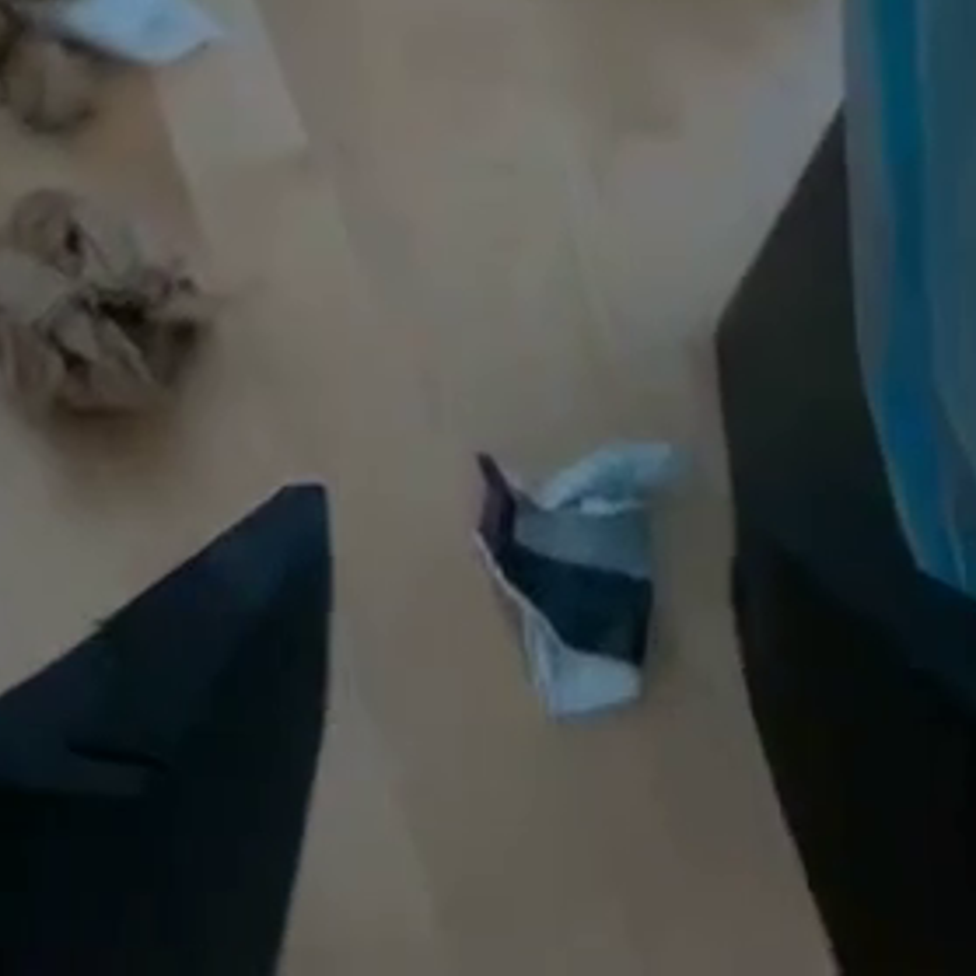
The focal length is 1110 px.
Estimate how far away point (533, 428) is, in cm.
34.2
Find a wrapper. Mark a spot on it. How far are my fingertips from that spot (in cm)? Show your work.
Where the fingertips would meet: at (548, 531), depth ≈ 10.9 cm
Wrapper: at (575, 578), depth ≈ 31.3 cm
Forward = object depth - fingertip depth = 31.3 - 10.9 = 20.4 cm
Right of the fingertips ≈ 2.7 cm
Down from the fingertips ≈ 4.8 cm
Distance = sqrt(forward^2 + right^2 + down^2) = sqrt(20.4^2 + 2.7^2 + 4.8^2) = 21.1 cm
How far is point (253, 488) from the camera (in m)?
0.320
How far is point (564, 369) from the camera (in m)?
0.353
